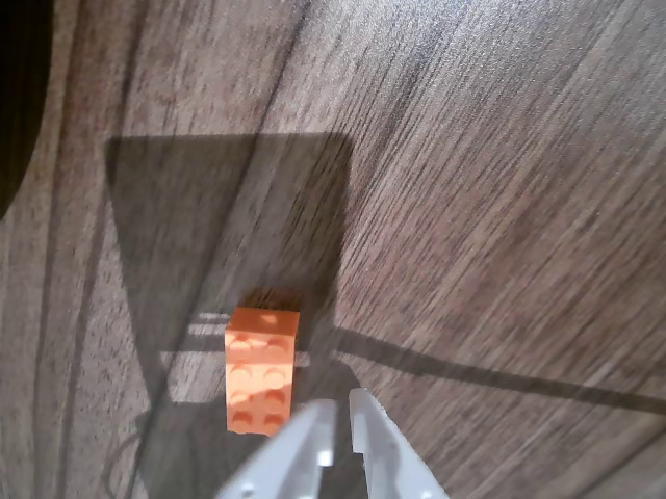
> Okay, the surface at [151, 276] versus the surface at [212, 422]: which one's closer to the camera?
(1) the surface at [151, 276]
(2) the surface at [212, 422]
(1) the surface at [151, 276]
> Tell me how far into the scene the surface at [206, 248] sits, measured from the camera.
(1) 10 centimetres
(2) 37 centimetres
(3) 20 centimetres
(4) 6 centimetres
(1) 10 centimetres
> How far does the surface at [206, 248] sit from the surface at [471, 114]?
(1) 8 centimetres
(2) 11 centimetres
(1) 8 centimetres
